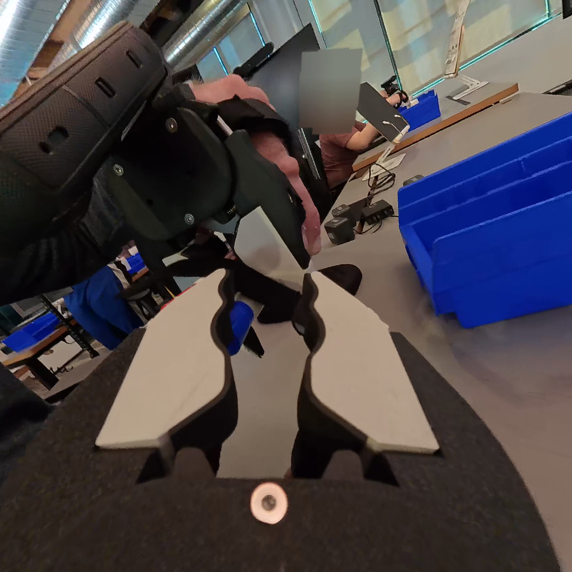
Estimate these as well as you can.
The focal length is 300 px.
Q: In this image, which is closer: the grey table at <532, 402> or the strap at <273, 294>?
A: The strap sits closer.
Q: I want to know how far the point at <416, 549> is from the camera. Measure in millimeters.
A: 44 mm from the camera.
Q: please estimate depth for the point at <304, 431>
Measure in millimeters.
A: I'd estimate 76 mm.
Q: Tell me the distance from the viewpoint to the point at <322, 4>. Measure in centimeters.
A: Estimated at 403.2 cm.
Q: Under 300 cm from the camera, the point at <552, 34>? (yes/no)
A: No
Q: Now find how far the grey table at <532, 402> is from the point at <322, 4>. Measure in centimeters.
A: About 530.4 cm.
